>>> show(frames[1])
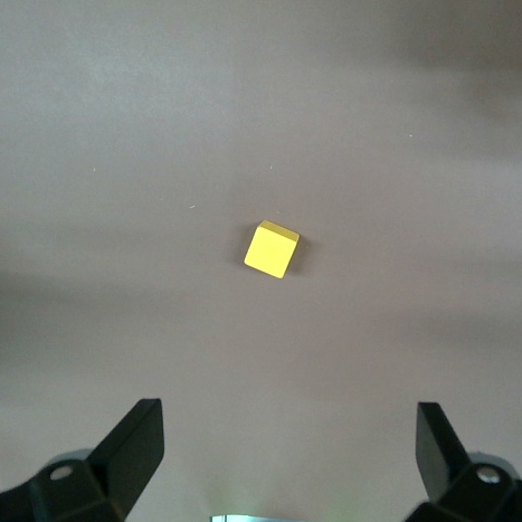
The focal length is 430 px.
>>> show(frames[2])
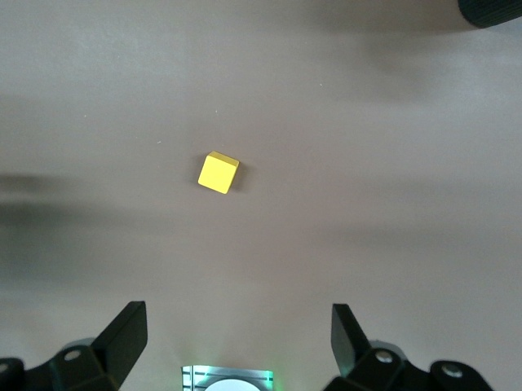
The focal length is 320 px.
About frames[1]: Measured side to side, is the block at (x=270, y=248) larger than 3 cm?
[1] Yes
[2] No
1
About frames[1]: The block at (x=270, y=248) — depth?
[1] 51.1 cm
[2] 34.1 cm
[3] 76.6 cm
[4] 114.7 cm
1
